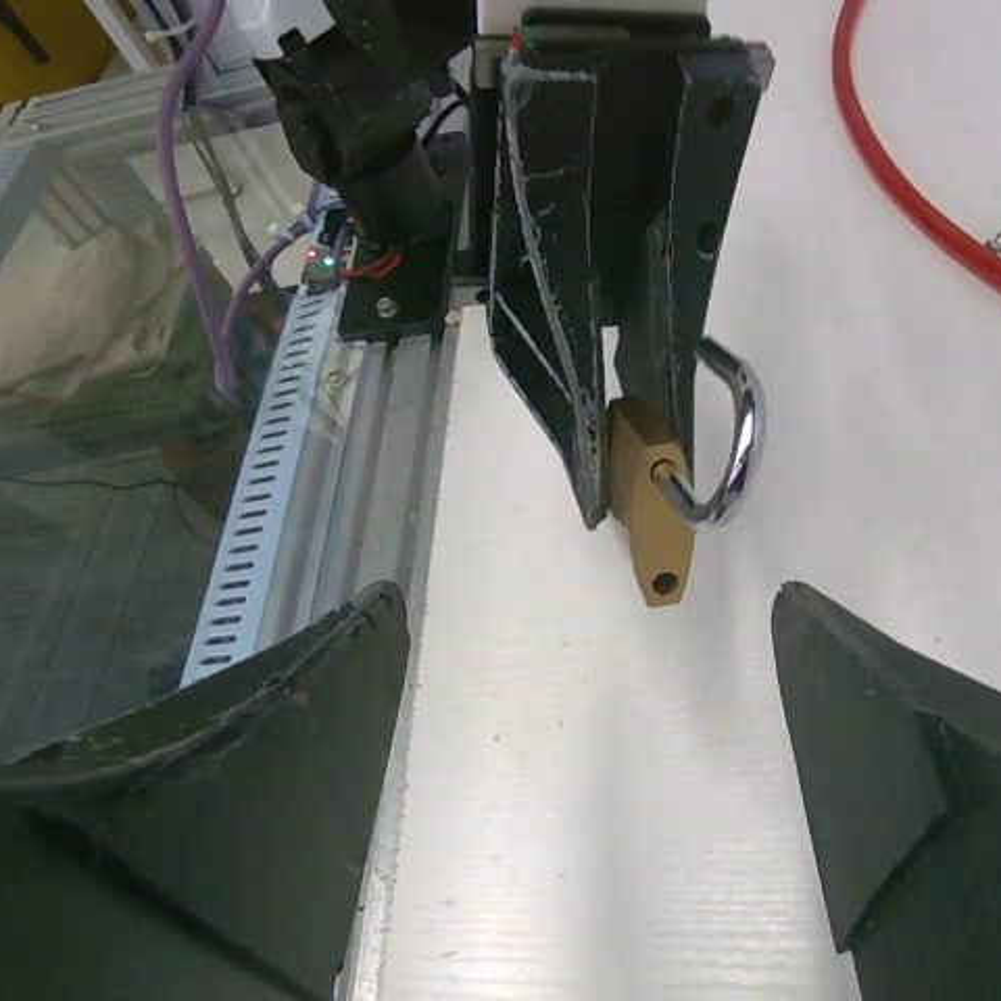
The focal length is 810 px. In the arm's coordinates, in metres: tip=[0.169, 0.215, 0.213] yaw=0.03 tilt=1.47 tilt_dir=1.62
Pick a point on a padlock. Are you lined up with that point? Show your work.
Padlock: at (657, 532)
Going straight down, the gripper lands at: (705, 832)
Error right in the image ≈ 0.006 m, ignoring height (the point only appears left of the landing spot because of the viewpoint)
Error up in the image ≈ 0.042 m
Image right, in the arm's axes = (cos(yaw), sin(yaw)) = (cos(0.03), sin(0.03)) = (1.000, 0.030)
Image up, in the arm's axes = (-sin(yaw), cos(yaw)) = (-0.030, 1.000)
Move = error right × image right + error up × image up = 0.006 × (1.000, 0.030) + 0.042 × (-0.030, 1.000) = (0.005, 0.042) m
Goal = tip + move = (0.169, 0.215) + (0.005, 0.042) = (0.174, 0.257) m
Length of the move = √(0.005² + 0.042²) = 0.042 m
Lined up (within 0.02 m)? 0.042 ≥ 0.02, so no
